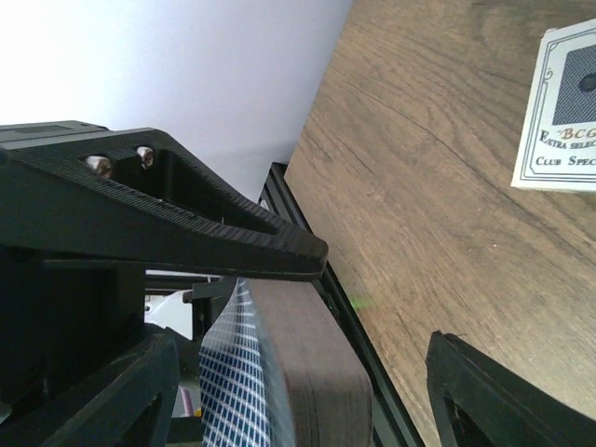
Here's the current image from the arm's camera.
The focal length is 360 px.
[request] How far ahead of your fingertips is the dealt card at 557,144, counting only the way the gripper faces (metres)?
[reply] ~0.127 metres
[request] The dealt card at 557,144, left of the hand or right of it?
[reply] right
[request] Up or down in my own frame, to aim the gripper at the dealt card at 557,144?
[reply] up
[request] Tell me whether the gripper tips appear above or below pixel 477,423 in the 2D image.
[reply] above
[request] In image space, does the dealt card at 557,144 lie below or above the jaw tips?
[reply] above
